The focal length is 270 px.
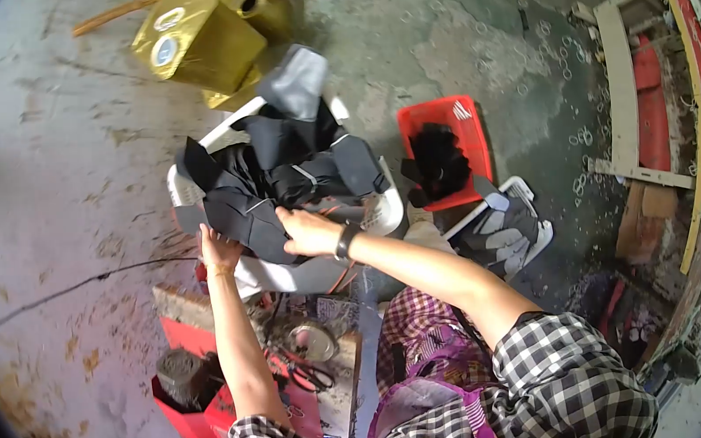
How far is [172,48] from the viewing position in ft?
1.44

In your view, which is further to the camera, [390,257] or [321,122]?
[321,122]

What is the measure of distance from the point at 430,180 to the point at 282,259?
674 millimetres

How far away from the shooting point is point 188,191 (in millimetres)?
577

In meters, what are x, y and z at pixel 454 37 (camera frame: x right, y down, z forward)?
(0.427, -0.747, 0.880)

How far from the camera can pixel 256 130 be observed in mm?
488

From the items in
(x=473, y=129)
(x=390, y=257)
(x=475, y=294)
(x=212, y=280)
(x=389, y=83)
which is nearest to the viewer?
(x=475, y=294)

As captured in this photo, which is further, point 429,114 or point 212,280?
point 429,114

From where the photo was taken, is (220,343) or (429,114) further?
(429,114)

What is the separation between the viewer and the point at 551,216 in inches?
40.25

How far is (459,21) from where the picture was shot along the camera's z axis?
85.3 centimetres

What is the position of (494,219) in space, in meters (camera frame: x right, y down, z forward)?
(0.583, 0.011, 0.994)

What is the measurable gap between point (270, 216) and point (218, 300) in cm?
17.5

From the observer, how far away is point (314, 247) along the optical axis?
38.1 centimetres

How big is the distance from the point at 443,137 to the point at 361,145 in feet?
2.20

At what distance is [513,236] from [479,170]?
30.5cm

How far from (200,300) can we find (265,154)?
341mm

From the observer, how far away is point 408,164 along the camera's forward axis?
956mm

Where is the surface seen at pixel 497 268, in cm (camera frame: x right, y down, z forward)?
(59.8, 21.4, 98.6)

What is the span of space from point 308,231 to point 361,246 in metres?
0.08

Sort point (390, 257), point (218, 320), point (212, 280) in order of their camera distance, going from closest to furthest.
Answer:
1. point (390, 257)
2. point (218, 320)
3. point (212, 280)

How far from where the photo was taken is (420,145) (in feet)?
3.23

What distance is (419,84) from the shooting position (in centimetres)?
96.3
